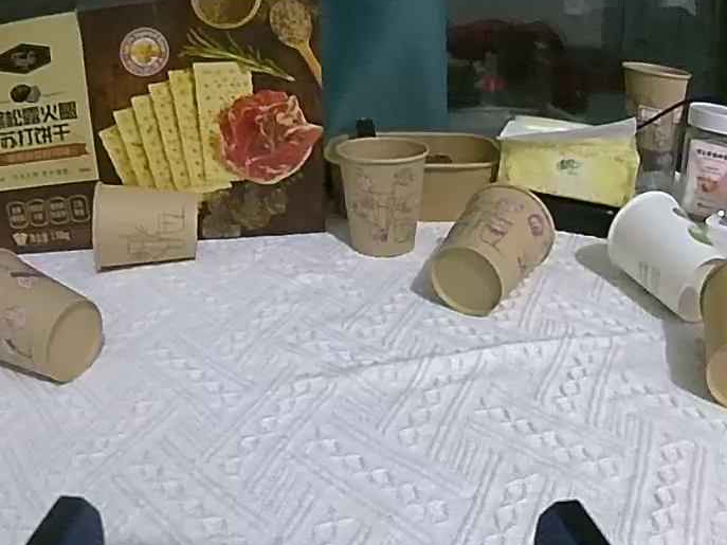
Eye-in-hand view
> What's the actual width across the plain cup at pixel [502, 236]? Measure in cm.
6.1
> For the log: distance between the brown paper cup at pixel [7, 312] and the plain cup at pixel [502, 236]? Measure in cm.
31.6
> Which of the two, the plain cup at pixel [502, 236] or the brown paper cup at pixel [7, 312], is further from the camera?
plain cup
